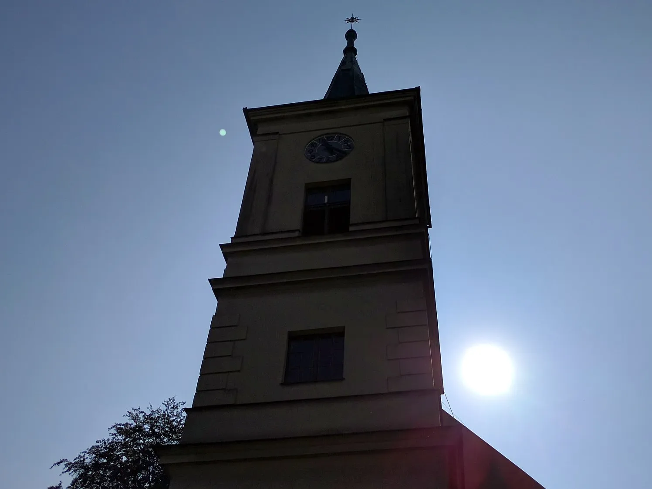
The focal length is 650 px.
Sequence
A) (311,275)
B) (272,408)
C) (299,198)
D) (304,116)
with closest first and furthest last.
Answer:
(272,408)
(311,275)
(299,198)
(304,116)

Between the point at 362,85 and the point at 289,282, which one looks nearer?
the point at 289,282

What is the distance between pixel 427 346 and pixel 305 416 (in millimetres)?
2443

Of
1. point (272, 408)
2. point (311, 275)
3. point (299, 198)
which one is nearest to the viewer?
point (272, 408)

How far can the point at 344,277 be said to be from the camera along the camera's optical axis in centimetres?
1305

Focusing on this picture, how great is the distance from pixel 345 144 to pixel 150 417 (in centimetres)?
1265

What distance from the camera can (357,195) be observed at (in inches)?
607

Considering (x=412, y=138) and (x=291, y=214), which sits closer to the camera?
(x=291, y=214)

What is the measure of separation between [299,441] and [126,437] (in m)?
14.3

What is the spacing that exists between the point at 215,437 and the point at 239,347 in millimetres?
1913

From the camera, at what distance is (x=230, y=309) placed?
1323cm

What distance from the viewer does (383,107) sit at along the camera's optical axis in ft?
60.0

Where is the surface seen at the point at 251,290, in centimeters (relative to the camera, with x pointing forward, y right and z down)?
(1341, -152, 95)

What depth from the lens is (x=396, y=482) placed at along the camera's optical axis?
382 inches

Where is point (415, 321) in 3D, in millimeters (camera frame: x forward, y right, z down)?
(11896, 1643, 1420)

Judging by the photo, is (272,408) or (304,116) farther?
(304,116)

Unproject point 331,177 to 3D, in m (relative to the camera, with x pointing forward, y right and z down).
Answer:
(16.14, 0.13, -1.68)

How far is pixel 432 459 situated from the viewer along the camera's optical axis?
9816mm

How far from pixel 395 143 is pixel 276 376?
776 cm

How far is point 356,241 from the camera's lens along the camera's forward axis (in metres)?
14.0

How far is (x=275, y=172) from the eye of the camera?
660 inches

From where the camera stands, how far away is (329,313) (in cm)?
1256

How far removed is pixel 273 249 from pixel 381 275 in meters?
2.77
